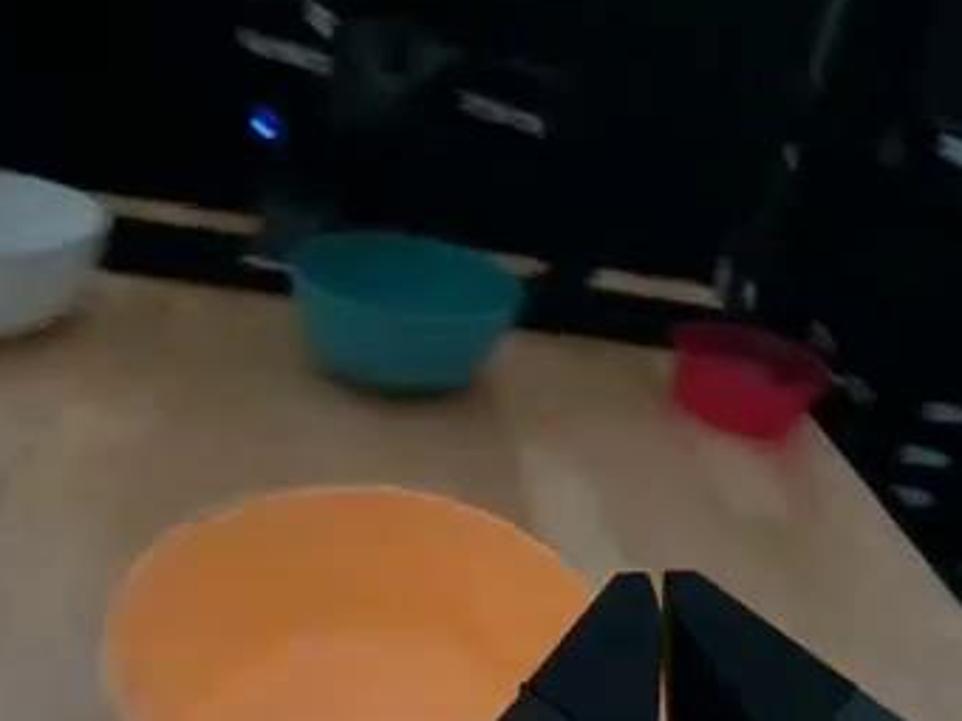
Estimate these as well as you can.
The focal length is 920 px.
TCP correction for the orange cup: 9.5 cm to the left and 11.9 cm down
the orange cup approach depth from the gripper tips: 19.9 cm
